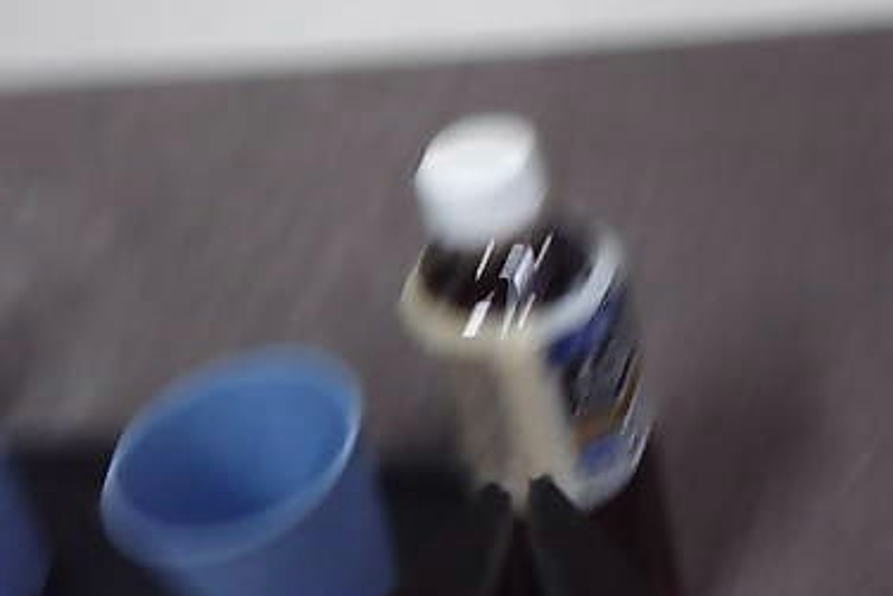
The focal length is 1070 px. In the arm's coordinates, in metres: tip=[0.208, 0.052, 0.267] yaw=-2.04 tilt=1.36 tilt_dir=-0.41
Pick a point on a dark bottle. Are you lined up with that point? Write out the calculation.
Dark bottle: at (526, 312)
Spot straight below the gripper: below the image
Offset right in the image ≈ -0.013 m
Offset up in the image ≈ 0.131 m
Image right, in the arm's axes = (cos(yaw), sin(yaw)) = (cos(-2.04), sin(-2.04)) = (-0.452, -0.892)
Image up, in the arm's axes = (-sin(yaw), cos(yaw)) = (0.892, -0.452)
Move = offset right × image right + offset up × image up = -0.013 × (-0.452, -0.892) + 0.131 × (0.892, -0.452) = (0.123, -0.048) m
Goal = tip + move = (0.208, 0.052) + (0.123, -0.048) = (0.331, 0.004) m
Length of the move = √(0.123² + (-0.048)²) = 0.132 m
Lined up (within 0.02 m)? 0.132 ≥ 0.02, so no
